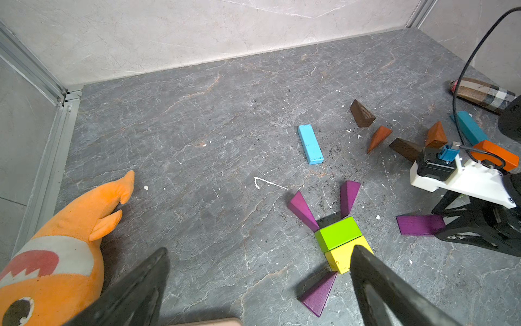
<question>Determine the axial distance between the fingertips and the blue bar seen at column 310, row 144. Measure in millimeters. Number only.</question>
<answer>284</answer>
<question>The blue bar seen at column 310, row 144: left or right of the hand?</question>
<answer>right</answer>
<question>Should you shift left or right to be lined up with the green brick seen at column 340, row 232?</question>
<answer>right</answer>
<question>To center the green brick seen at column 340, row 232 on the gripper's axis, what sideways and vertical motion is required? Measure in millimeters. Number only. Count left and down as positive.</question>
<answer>(-124, 135)</answer>
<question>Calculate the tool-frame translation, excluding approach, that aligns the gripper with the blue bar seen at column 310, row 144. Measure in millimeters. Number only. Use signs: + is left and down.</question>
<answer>(-105, 62)</answer>
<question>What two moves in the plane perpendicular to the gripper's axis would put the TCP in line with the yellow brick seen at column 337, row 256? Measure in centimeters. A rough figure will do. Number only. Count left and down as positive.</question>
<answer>(-11, 15)</answer>
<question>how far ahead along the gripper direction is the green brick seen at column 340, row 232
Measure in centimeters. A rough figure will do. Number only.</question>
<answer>14</answer>
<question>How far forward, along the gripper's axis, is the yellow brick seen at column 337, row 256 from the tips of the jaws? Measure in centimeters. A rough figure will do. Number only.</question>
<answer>11</answer>
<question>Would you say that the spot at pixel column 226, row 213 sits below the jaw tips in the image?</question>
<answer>no</answer>
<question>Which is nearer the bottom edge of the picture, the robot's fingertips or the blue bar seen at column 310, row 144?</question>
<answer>the robot's fingertips</answer>
